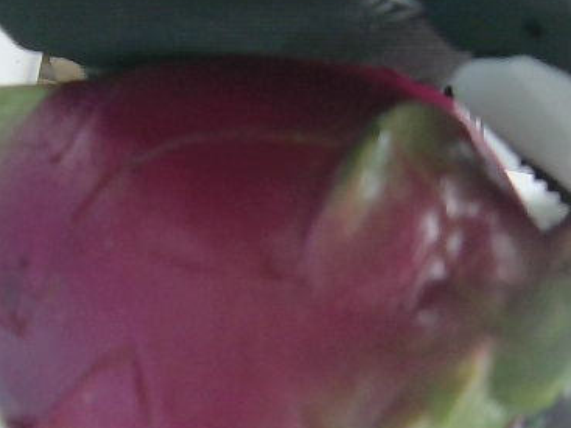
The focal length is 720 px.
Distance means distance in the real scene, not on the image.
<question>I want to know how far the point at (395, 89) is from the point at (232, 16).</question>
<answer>0.024 m</answer>
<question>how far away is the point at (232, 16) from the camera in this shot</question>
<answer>0.092 m</answer>
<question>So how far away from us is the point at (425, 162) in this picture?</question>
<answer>0.094 m</answer>
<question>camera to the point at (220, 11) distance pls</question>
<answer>0.092 m</answer>
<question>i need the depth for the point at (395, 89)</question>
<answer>0.100 m</answer>
